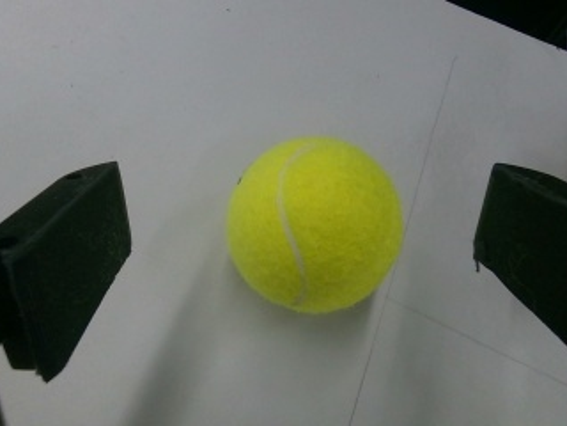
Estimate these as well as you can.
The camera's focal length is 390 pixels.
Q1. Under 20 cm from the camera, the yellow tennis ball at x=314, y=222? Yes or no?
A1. Yes.

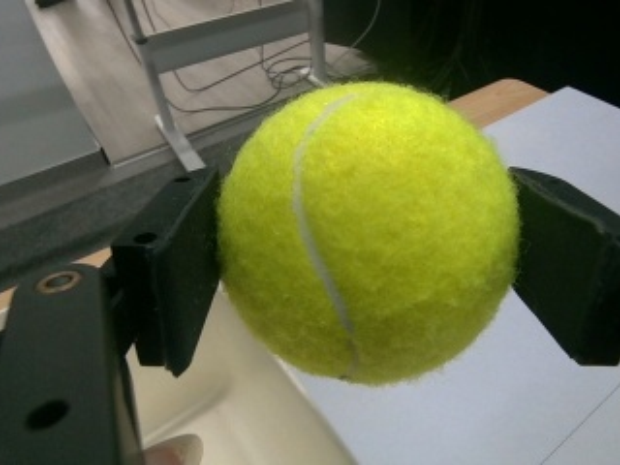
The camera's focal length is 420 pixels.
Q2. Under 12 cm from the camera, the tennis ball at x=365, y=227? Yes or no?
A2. Yes.

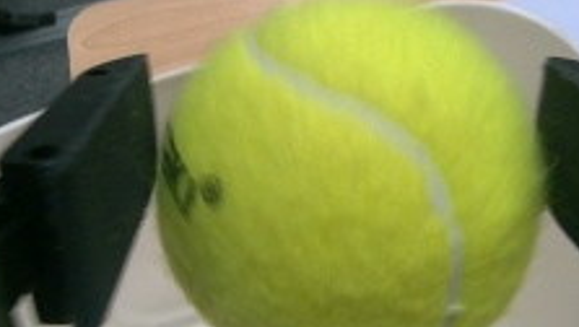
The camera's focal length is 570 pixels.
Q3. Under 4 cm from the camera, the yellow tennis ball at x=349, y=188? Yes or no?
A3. No.

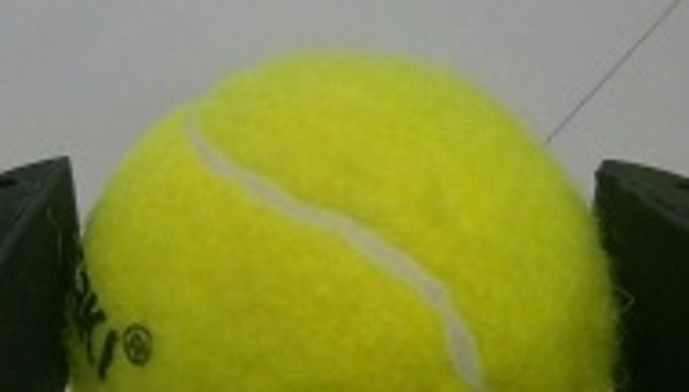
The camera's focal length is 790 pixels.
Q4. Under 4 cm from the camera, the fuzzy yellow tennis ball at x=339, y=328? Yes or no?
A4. No.

